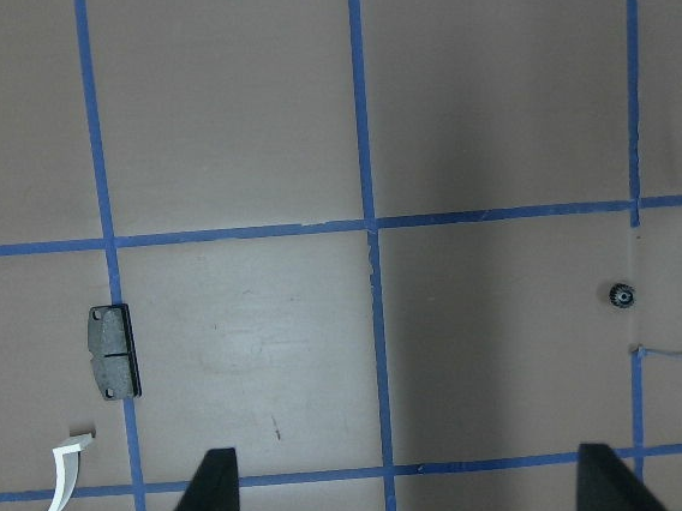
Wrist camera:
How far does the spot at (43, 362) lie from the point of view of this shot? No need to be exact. roughly 0.53m
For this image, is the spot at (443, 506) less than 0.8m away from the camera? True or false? true
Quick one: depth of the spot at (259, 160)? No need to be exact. roughly 0.50m
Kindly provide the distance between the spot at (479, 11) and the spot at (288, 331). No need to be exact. roughly 0.33m
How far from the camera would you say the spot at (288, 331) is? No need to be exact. roughly 0.52m
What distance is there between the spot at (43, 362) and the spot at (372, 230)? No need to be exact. roughly 0.33m
